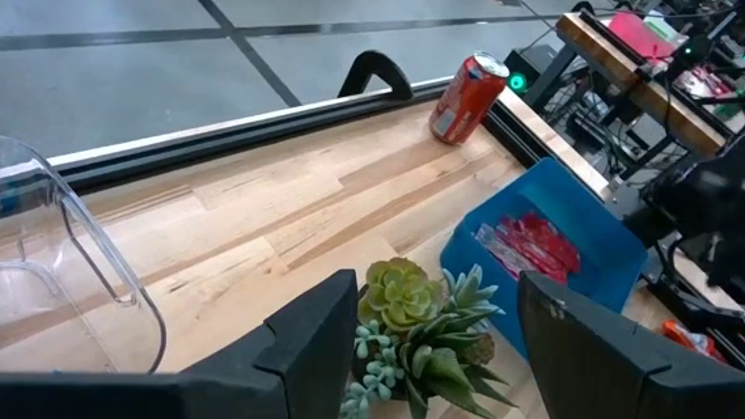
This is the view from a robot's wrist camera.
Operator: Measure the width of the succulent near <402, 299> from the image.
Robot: 5.6 cm
